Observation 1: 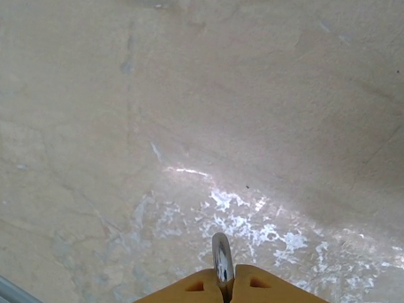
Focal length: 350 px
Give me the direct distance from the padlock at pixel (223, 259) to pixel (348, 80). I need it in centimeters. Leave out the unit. 8.5
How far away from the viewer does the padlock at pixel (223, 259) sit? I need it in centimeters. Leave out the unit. 8.7
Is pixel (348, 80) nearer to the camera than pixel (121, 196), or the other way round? pixel (348, 80)
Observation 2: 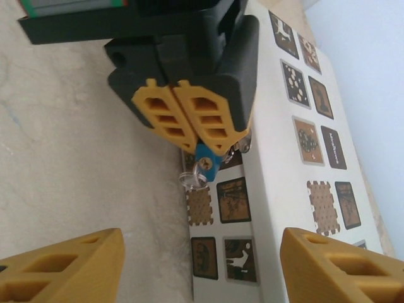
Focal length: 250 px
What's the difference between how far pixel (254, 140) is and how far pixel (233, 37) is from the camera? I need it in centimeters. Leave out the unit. 6.4
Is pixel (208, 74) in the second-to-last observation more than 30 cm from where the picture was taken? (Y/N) N.
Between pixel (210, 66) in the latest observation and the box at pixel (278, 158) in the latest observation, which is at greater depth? box at pixel (278, 158) in the latest observation
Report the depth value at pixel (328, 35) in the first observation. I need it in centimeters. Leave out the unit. 13.0
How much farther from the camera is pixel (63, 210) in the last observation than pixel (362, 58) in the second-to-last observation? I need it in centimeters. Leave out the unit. 2.9
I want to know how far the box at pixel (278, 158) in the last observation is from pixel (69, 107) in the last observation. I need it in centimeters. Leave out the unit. 15.0
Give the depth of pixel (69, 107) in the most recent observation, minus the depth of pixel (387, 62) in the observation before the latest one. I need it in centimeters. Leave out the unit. 5.1
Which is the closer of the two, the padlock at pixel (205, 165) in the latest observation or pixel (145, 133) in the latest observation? padlock at pixel (205, 165) in the latest observation
